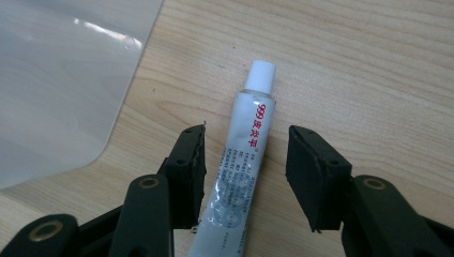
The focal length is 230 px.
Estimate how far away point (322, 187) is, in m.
0.071
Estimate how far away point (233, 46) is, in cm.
13.8
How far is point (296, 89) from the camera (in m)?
0.134
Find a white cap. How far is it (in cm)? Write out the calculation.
Location: (260, 77)
Endpoints: (257, 90), (265, 61)
Apparent size = √((265 − 257)² + (90 − 61)²) = 30 px
Actual size ≈ 1.5 cm
Distance = focal length × actual size / apparent size = 230 × 1.5 / 30 = 11.5 cm
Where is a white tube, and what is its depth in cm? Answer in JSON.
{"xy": [221, 230], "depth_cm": 11.7}
